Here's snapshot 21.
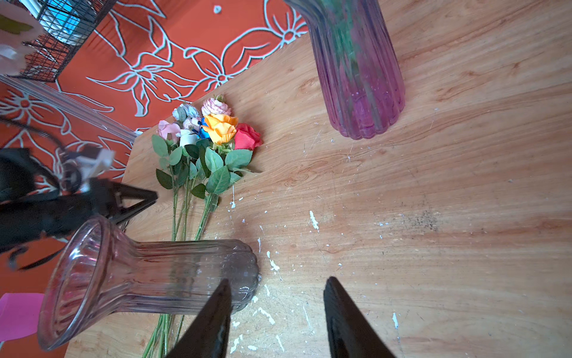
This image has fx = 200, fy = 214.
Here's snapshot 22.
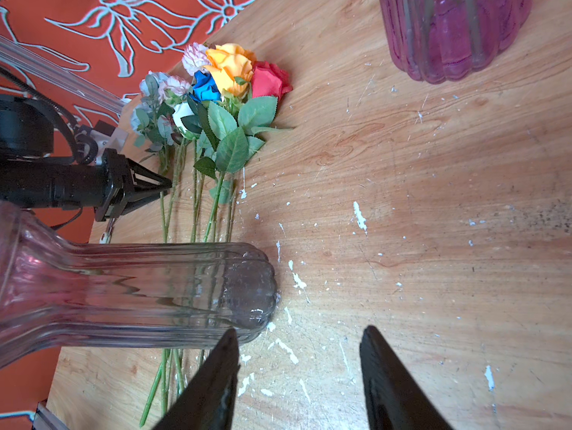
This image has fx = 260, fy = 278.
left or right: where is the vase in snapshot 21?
Left.
